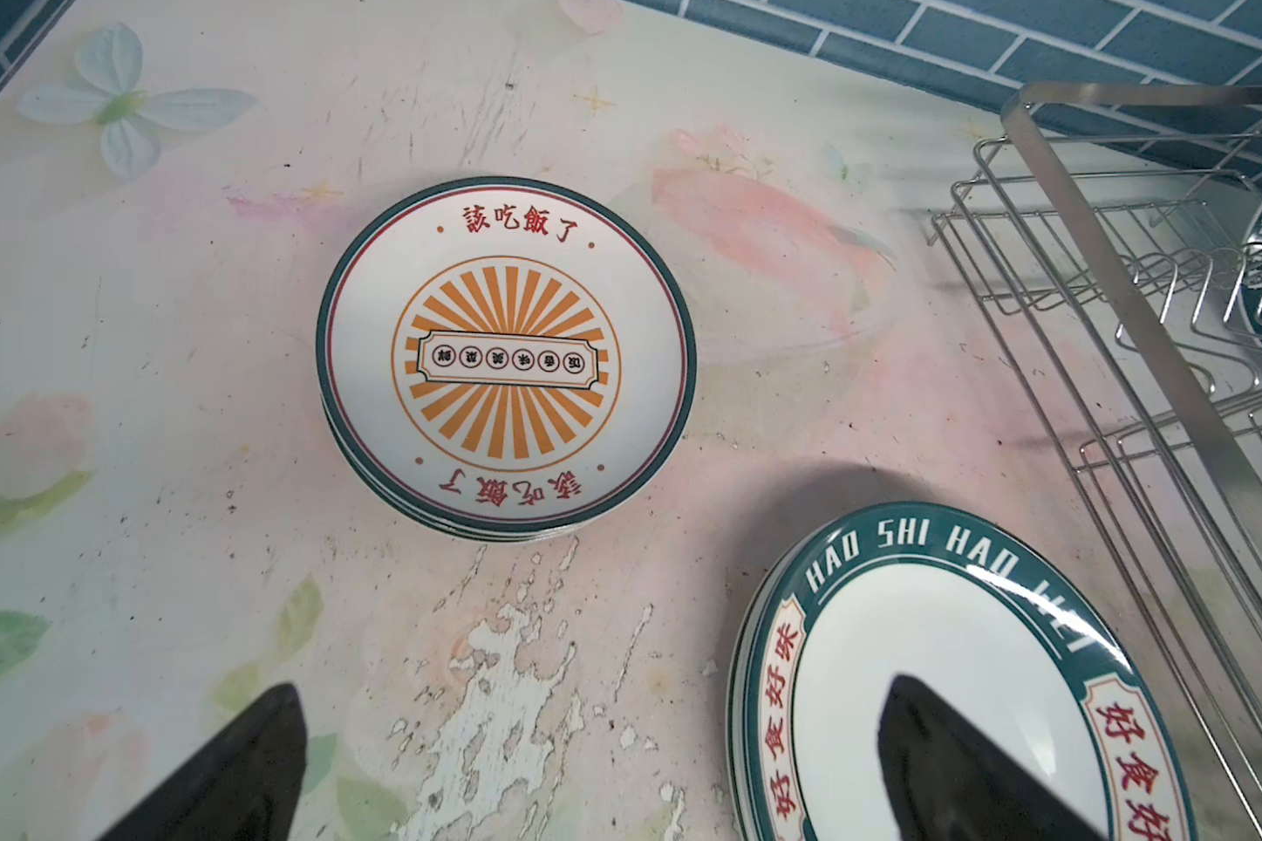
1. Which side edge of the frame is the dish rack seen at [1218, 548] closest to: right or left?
right
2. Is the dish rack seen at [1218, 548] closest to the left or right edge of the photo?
right
